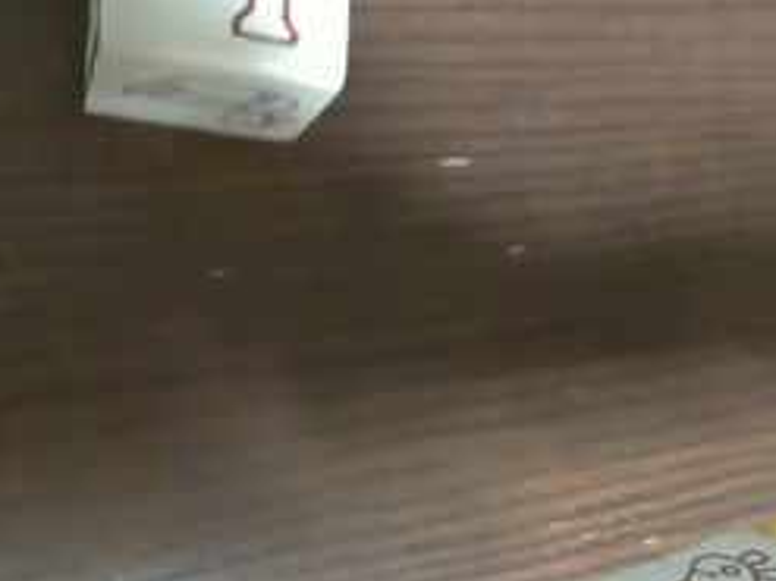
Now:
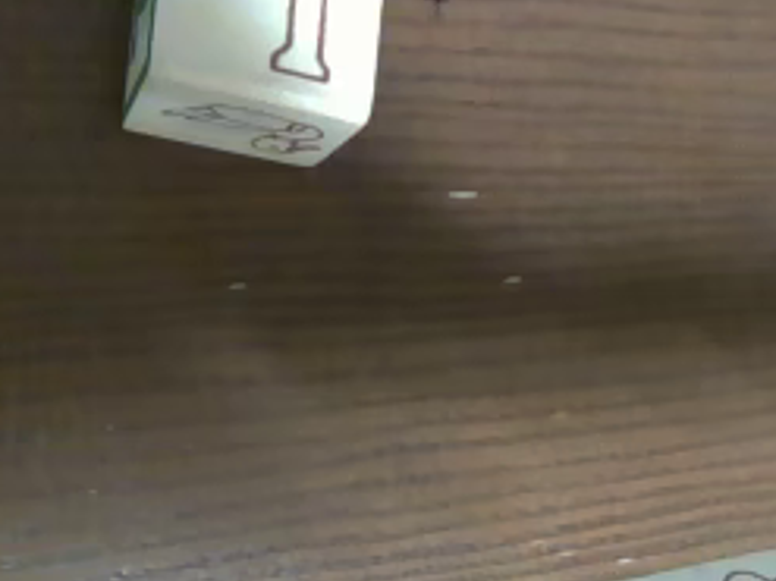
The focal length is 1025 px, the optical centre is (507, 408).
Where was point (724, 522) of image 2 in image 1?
[751, 494]
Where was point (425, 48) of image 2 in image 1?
[406, 7]
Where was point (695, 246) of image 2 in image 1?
[707, 203]
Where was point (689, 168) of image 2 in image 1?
[696, 120]
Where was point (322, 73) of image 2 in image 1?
[289, 36]
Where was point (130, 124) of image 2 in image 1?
[91, 105]
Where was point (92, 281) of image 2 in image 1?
[63, 276]
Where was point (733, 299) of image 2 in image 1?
[750, 258]
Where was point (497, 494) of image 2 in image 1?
[510, 478]
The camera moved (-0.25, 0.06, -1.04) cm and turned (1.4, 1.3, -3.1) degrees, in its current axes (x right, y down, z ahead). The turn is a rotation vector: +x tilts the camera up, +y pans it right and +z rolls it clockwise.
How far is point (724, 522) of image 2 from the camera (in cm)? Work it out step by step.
Same point in image 1: (751, 494)
Lens distortion: small
Without the rotation = (751, 494) rotated by (-1.4, -1.3, 3.1) degrees = (721, 531)
Parallax in y = 531 − 522 = 9 px, too small to triangulate
Depth ≈ 20.9 cm
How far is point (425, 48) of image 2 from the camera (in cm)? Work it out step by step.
Same point in image 1: (406, 7)
Lens distortion: small
Without the rotation = (406, 7) rotated by (-1.4, -1.3, 3.1) degrees = (405, 29)
Parallax in x = 405 − 425 = -20 px
Pixels from centre = 405 − 507 = -102 px
Depth = (focal length × move right − pixels from centre × move ahead) ÷ parallax = (1025 × (-0.25) − (-102) × (-1.04)) ÷ (-20) = (-256.25 − 106.08) ÷ (-20) = -362.33 ÷ (-20) = 18.1 cm
